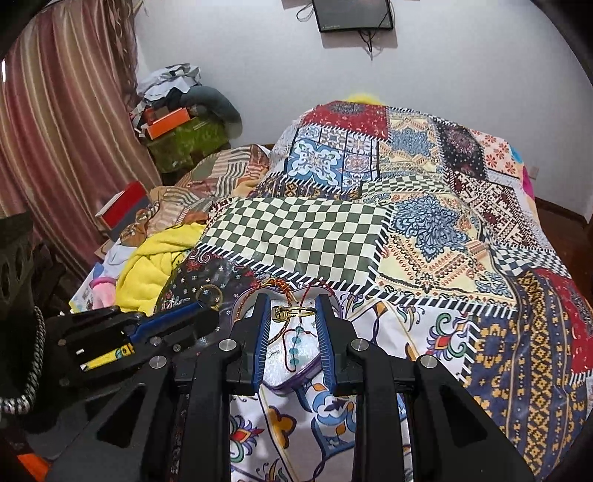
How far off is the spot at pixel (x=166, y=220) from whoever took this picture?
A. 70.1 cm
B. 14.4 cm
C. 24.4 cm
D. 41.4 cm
A. 70.1 cm
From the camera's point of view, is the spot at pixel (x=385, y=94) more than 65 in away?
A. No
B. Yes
A. No
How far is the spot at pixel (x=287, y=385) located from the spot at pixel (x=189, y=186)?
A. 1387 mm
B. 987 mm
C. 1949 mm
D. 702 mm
B. 987 mm
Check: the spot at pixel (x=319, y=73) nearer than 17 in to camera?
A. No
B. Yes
A. No
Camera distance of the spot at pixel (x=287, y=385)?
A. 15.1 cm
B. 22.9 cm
A. 15.1 cm
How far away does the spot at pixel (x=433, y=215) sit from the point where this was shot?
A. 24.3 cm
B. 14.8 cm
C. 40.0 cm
A. 24.3 cm
